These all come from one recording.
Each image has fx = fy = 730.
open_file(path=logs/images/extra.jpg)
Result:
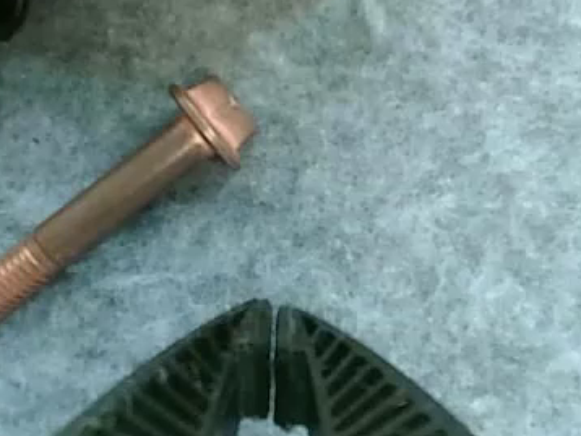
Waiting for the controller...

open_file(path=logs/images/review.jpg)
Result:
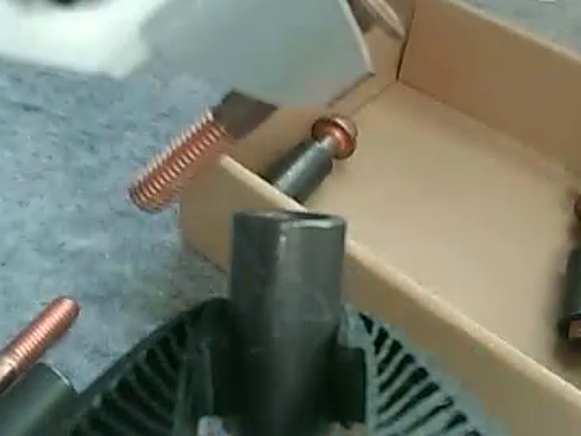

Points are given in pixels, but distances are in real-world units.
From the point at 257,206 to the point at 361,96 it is 4.9 inches.
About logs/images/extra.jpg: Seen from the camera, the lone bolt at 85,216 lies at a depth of 5.6 inches.
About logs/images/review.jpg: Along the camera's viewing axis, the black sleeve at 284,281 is 4.6 inches out.
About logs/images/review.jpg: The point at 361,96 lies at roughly 13.2 inches from the camera.
